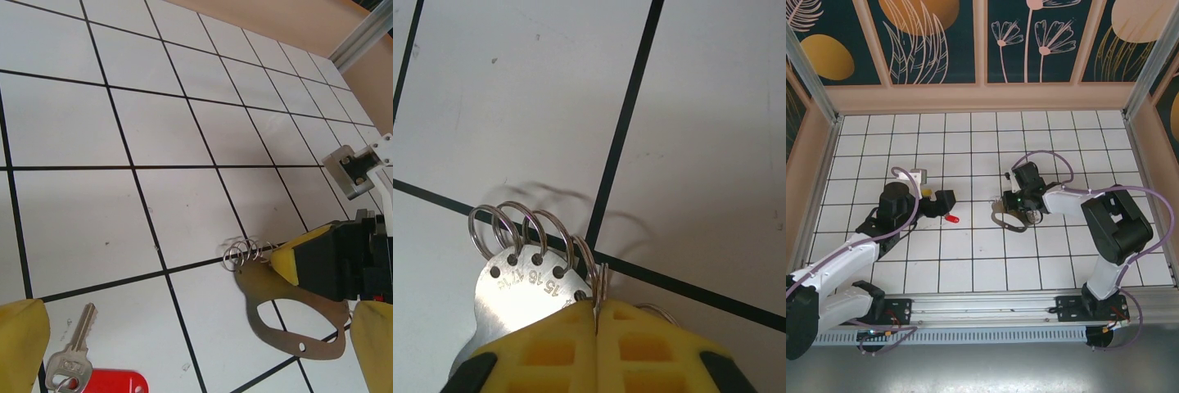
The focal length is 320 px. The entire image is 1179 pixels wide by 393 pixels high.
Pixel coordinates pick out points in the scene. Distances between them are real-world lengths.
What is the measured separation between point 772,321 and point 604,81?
0.09 meters

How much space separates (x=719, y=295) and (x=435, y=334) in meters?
0.10

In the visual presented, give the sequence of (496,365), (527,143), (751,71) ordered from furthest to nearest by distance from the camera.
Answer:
(527,143) → (751,71) → (496,365)

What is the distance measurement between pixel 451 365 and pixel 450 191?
0.07 metres

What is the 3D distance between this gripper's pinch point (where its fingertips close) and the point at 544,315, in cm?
2.2

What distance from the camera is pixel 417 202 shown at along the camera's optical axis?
130mm

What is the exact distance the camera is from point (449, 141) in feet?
0.41

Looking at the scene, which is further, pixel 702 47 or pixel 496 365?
pixel 702 47

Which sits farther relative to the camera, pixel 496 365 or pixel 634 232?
pixel 634 232

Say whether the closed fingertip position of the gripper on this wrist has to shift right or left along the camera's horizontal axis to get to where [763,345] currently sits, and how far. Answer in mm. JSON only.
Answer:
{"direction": "right", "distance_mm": 46}

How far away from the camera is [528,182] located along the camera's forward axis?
114 millimetres

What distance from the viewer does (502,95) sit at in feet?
0.39

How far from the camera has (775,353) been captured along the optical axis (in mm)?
86

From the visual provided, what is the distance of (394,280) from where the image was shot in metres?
0.13

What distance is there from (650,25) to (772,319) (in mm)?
94

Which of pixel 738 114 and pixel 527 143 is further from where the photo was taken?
pixel 527 143

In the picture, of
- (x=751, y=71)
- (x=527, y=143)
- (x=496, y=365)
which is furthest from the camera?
(x=527, y=143)

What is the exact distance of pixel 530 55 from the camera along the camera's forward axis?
0.12 m

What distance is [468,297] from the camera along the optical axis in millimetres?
120

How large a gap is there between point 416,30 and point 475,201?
7.9cm

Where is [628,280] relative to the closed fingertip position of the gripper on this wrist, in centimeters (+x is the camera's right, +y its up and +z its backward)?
(1.0, 0.9, -0.8)

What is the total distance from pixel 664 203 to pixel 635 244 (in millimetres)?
15

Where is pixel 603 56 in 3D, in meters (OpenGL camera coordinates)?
(0.005, 0.046, -0.107)

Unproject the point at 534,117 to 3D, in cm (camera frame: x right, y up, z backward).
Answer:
(-1.9, 2.8, -11.4)

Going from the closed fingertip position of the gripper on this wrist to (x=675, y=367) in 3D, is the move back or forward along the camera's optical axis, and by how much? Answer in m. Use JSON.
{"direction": "back", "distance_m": 0.035}

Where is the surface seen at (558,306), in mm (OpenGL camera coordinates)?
(-10, -36, -105)

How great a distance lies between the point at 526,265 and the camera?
0.358ft
